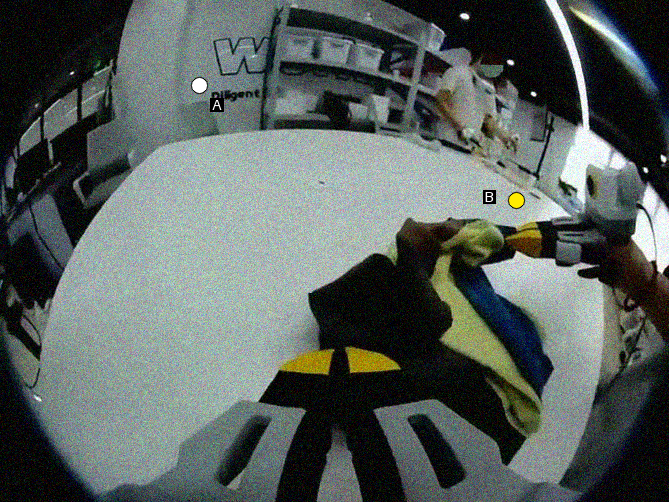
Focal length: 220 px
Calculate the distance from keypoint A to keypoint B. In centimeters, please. 273.3 cm.
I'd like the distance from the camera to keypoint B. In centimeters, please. 64.6 cm.
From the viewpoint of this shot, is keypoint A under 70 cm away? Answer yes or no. No.
